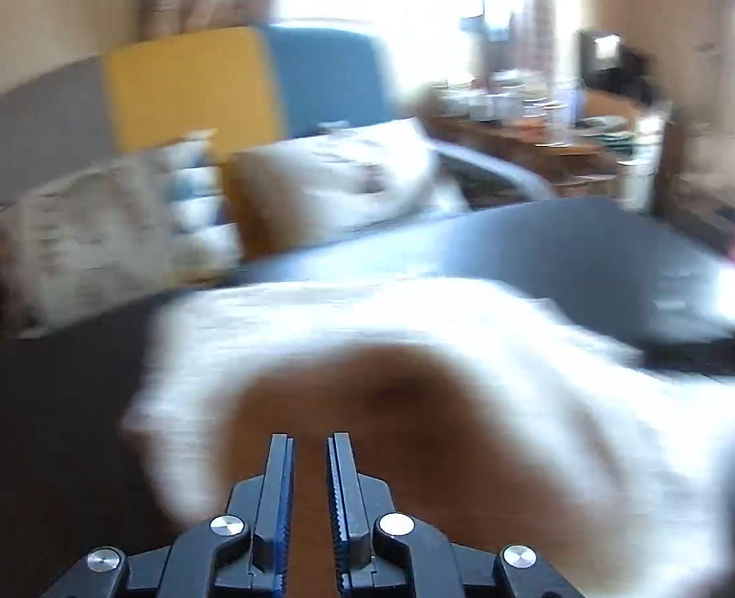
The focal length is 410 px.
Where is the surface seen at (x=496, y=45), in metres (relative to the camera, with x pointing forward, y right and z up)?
(1.567, 0.653, 1.198)

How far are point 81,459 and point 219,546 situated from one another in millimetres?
230

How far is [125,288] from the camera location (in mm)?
646

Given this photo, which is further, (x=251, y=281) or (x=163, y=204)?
(x=163, y=204)

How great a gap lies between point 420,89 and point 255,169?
1.008 meters

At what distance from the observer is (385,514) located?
0.075 meters

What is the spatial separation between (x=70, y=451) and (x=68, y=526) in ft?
0.203

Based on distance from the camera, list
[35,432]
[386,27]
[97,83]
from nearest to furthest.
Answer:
[35,432], [97,83], [386,27]

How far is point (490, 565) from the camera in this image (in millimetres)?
65

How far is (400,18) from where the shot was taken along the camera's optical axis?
51.94 inches

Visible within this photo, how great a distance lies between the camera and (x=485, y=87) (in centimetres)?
139.9

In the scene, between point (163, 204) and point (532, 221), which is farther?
point (163, 204)

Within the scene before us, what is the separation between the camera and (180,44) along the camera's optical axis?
0.715m

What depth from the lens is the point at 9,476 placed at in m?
0.181

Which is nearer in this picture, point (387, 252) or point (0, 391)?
point (0, 391)

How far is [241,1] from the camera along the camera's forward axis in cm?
82.6

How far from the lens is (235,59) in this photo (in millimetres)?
794

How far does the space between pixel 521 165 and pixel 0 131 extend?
1526 millimetres

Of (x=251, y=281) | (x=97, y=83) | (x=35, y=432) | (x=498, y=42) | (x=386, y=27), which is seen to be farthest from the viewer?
(x=498, y=42)

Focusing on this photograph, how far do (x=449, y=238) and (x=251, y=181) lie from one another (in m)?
0.497

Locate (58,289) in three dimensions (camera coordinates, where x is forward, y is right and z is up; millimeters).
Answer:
(571, -551, 32)

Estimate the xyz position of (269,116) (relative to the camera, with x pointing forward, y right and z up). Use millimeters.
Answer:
(873, -217, 440)

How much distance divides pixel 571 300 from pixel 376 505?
1.275 ft
